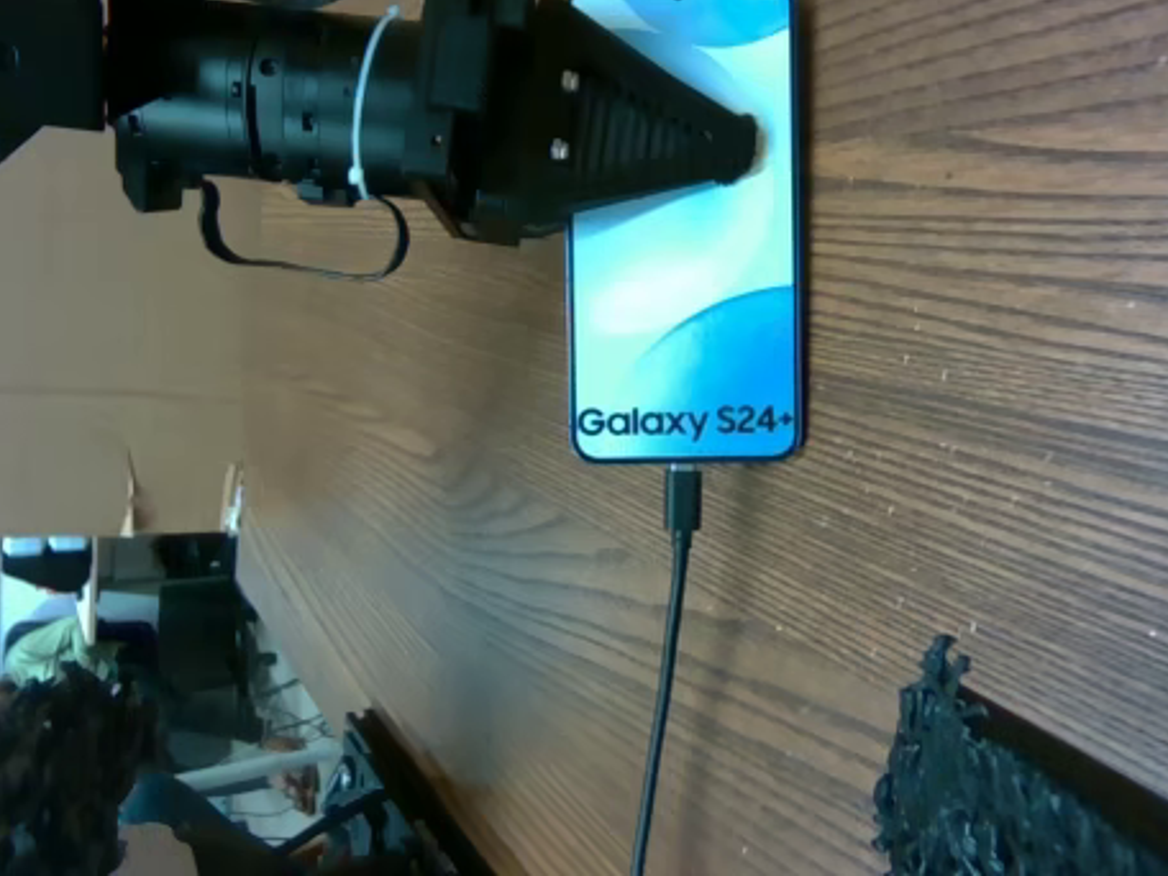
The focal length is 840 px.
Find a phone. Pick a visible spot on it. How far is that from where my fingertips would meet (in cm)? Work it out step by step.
Where the fingertips would meet: pixel (519, 716), depth: about 9.5 cm
Phone: pixel (685, 257), depth: about 27.4 cm
Ahead = object depth - fingertip depth = 27.4 - 9.5 = 17.9 cm
Right of the fingertips: about 5.4 cm
Down from the fingertips: about -8.5 cm
Straight-line distance = sqrt(ahead^2 + right^2 + down^2) = sqrt(17.9^2 + 5.4^2 + (-8.5)^2) = 20.5 cm
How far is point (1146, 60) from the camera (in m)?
0.195
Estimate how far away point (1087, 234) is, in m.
0.205
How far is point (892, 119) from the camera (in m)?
0.251
